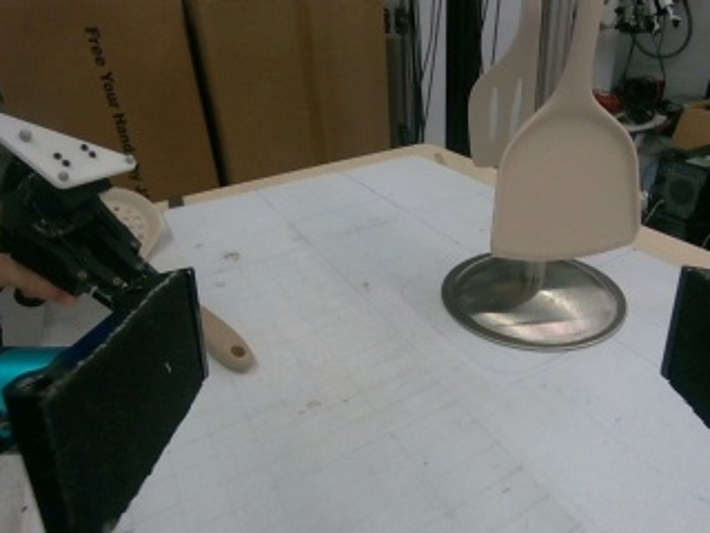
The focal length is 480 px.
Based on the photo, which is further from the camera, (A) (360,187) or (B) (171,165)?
(B) (171,165)

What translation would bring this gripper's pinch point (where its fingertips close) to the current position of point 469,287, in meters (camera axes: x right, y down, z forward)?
(0.083, 0.012, 0.296)

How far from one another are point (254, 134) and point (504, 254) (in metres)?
1.755

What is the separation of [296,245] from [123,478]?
1.485 feet

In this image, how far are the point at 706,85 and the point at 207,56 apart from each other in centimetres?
284.0

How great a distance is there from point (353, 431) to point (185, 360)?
0.224 m

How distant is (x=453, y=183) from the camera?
0.640 m

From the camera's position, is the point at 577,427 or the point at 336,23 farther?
the point at 336,23

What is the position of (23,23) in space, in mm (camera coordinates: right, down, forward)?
(-1036, -761, 1559)

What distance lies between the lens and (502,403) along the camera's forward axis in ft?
0.982

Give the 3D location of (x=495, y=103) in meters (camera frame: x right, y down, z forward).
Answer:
(0.109, -0.126, 0.366)

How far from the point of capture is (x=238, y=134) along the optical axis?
6.217 feet

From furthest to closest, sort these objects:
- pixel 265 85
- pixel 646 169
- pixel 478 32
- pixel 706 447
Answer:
1. pixel 646 169
2. pixel 265 85
3. pixel 478 32
4. pixel 706 447

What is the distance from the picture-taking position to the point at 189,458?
28.7 cm

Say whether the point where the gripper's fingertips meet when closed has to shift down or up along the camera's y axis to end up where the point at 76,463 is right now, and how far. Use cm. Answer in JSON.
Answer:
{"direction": "down", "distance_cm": 1.7}

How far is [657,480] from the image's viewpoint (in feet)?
0.794

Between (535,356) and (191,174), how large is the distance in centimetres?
186.0

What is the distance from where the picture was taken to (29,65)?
161.0 centimetres

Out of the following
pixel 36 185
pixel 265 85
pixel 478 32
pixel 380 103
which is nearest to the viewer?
pixel 36 185

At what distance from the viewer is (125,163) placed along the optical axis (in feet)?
1.150

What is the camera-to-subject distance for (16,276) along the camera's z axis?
1.179ft

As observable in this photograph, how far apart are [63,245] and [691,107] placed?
2822 millimetres

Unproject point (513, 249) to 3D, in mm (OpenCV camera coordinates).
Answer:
(106, -11, 315)

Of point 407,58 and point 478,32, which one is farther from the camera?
point 407,58

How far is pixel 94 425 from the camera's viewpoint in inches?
2.45

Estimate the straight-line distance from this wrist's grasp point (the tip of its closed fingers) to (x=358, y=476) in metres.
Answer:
0.188

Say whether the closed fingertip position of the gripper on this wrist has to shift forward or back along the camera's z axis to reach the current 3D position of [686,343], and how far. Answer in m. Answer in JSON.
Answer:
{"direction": "back", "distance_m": 0.030}
